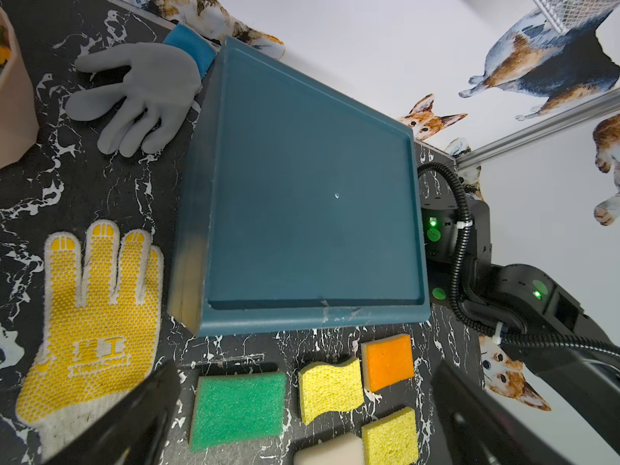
Operator: Compute the depth of the grey glove @ (138, 96) in camera coordinates. Give it in centimetres. Number only.
Robot: 32.3
Operator: For my depth test, please say which of the spot at (252, 284) and the spot at (586, 126) is the farther object.
Robot: spot at (586, 126)
Operator: What depth does the camera see the spot at (559, 22) at in centimetres? Number only.
Robot: 42.8
Operator: closer one? the spot at (373, 402) / the spot at (101, 160)
Robot: spot at (101, 160)
